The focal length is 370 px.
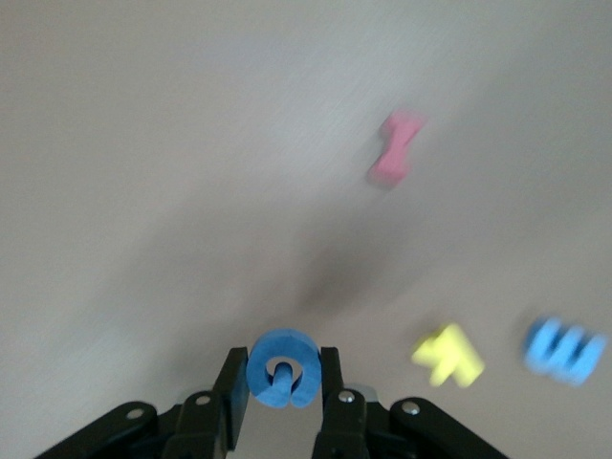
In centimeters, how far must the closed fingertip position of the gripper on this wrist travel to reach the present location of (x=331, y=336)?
4.5

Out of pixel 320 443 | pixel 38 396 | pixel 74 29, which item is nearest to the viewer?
pixel 320 443

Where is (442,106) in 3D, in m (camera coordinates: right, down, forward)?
(0.069, -0.064, 0.189)

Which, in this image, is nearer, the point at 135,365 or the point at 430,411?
the point at 430,411

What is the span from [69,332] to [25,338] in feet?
0.077

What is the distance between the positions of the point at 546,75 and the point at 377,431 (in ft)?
0.626

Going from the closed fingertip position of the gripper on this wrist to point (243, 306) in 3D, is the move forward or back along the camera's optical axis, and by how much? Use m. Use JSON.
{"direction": "forward", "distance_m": 0.035}

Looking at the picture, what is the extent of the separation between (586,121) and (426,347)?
14.5 centimetres

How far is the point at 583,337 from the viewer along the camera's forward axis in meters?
0.205

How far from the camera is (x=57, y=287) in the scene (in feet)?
0.639

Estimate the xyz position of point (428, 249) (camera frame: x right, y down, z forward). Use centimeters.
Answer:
(6.4, 1.0, 19.7)

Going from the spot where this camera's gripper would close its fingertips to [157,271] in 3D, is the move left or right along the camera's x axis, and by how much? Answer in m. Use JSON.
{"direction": "left", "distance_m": 0.069}

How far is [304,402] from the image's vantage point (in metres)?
0.146

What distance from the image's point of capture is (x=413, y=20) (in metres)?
0.183

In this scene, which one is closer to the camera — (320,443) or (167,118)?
(320,443)

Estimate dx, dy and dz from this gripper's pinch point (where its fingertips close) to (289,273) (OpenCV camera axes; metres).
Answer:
(0.001, -0.037, 0.033)

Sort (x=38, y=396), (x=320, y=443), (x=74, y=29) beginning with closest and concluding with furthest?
(x=320, y=443), (x=74, y=29), (x=38, y=396)

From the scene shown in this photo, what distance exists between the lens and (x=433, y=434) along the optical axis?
0.096 metres

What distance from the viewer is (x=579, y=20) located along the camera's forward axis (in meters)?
0.185

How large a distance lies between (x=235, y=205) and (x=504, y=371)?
0.574 feet

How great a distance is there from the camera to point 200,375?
202 millimetres

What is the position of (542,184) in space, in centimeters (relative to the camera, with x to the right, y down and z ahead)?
(12.5, -2.5, 19.5)

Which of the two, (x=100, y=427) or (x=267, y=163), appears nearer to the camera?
(x=100, y=427)

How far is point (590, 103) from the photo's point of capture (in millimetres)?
190

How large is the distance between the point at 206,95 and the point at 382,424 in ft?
0.539

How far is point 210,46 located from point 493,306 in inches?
7.94

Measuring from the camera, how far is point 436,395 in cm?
20.7
